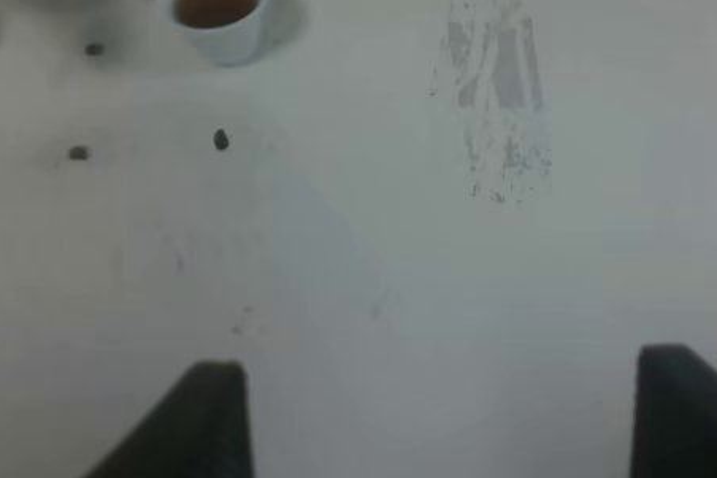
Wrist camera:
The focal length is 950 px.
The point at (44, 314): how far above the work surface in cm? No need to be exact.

around 0 centimetres

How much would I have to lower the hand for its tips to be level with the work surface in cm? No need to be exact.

around 24 centimetres

